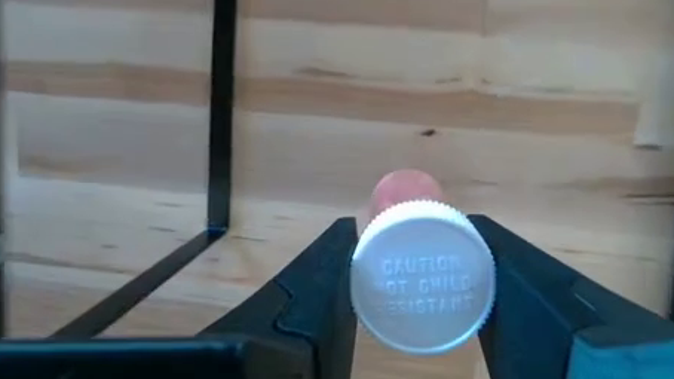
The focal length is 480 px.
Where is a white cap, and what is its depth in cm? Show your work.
Pixel: (422, 262)
Edges: (423, 201), (423, 352)
Apparent span = 352 - 201 = 151 px
True span ≈ 2.7 cm
Depth = focal length × true span / apparent span = 480 × 2.7 / 151 = 8.6 cm
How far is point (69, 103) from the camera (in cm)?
24.6
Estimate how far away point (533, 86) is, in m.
0.23
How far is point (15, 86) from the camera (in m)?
0.25
